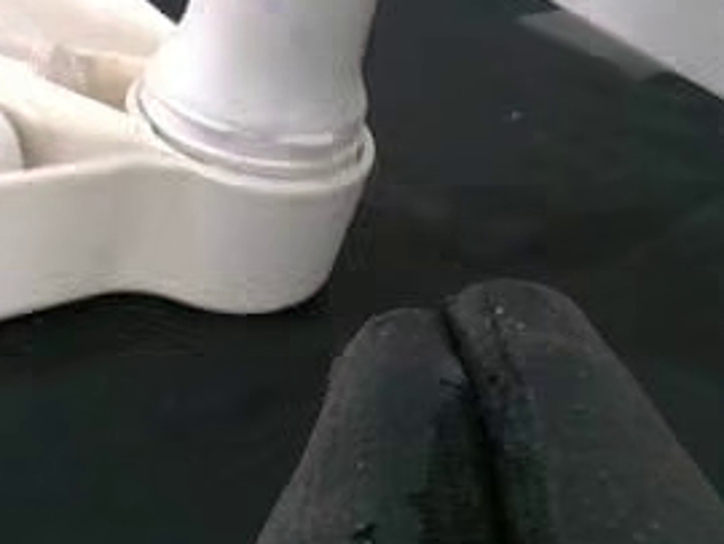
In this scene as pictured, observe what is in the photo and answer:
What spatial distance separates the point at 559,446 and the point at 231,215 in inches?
7.05

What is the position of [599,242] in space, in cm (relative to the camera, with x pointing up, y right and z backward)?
(0.9, 7.0, -31.5)

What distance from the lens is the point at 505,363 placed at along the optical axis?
3.09 inches

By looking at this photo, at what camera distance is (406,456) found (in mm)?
71

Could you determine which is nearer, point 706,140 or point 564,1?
point 706,140

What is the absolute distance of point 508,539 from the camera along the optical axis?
0.07m

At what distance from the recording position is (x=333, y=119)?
23.9 cm

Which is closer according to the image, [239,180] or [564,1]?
[239,180]

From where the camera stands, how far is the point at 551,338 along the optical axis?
8.2 centimetres

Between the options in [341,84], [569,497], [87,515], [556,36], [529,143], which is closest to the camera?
[569,497]

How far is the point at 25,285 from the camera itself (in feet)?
0.74

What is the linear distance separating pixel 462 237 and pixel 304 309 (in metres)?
0.06

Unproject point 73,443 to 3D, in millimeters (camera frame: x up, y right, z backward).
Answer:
(-32, -54, -206)

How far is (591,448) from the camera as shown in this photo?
6.9 cm

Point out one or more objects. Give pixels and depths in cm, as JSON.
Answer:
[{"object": "socket", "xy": [256, 188], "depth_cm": 23.9}]

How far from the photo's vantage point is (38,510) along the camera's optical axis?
19.2 centimetres

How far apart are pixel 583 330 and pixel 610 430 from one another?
16 millimetres
